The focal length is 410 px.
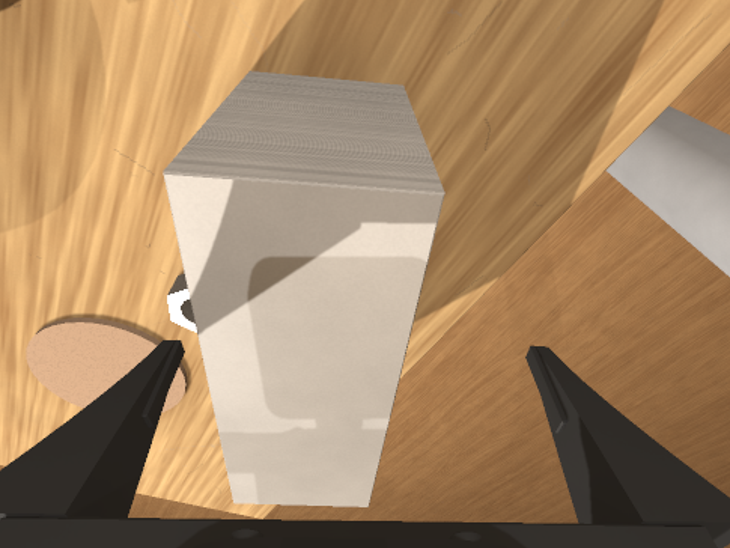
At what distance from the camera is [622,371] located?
1720 millimetres

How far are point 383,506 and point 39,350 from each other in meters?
2.616

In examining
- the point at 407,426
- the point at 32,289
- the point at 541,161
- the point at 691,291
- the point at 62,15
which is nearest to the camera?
the point at 62,15

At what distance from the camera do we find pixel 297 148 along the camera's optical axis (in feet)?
0.339

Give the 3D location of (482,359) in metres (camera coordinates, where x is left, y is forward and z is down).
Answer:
(-0.467, 1.652, 0.338)

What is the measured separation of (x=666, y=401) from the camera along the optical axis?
1.860 m

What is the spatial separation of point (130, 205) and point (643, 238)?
149.0 centimetres

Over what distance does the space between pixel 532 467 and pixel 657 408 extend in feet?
2.236

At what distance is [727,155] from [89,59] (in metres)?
0.466

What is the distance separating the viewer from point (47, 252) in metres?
0.211

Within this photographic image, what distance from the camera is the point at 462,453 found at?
2.110 meters

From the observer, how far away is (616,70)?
164mm

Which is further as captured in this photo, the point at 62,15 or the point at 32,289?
the point at 32,289

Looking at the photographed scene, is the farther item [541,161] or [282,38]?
[541,161]

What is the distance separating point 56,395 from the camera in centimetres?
28.7

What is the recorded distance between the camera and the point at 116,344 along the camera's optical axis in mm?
250

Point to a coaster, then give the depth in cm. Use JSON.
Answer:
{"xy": [92, 359], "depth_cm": 25.8}

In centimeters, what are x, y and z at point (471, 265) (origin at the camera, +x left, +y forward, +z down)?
(-5.8, 22.4, -0.5)

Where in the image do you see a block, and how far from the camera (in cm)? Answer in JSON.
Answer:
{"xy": [304, 276], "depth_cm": 10.5}
